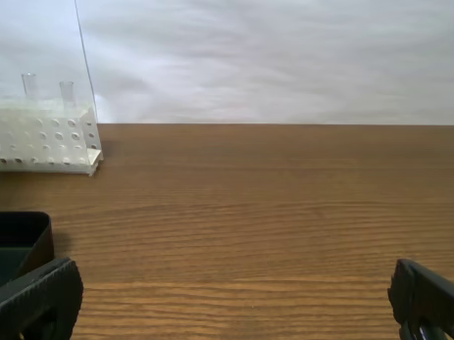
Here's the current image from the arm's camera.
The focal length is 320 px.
What's the horizontal offset of the rack @ x=25, y=143 from the tool tip in this view?
Left: 12.0 in.
What is the depth gap between the gripper fingertips and the rack @ x=25, y=143, along the approach direction only?
11.8 in.
